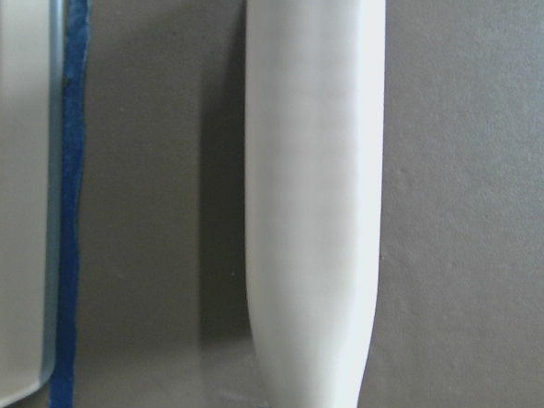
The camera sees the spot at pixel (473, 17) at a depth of 18 centimeters.
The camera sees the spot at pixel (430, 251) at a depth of 18 centimeters.
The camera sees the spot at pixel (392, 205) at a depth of 18 centimeters.
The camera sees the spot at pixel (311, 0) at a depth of 10 centimeters.
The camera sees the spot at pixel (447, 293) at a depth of 18 centimeters.
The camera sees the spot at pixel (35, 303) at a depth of 18 centimeters.
